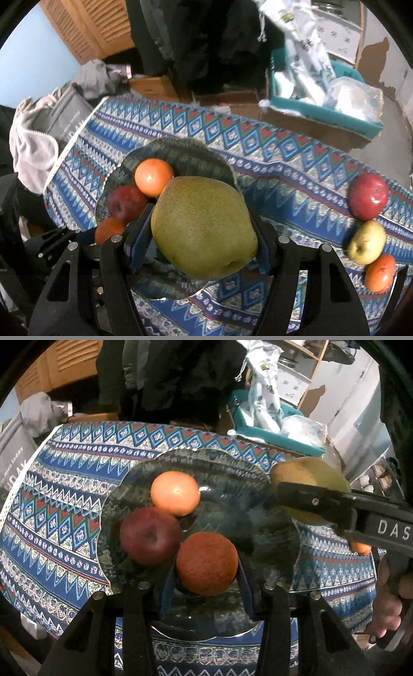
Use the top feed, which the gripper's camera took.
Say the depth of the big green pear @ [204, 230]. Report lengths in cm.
Maybe 7.4 centimeters.
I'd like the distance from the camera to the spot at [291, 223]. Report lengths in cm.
Looks like 17.4 centimeters.
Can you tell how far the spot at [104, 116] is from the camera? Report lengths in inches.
The spot at [104, 116] sits about 16.1 inches away.
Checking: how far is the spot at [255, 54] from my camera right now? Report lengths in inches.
I'd estimate 14.2 inches.
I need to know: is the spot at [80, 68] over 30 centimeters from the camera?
yep
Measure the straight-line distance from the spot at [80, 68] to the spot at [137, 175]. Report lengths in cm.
I get 86.9 centimeters.
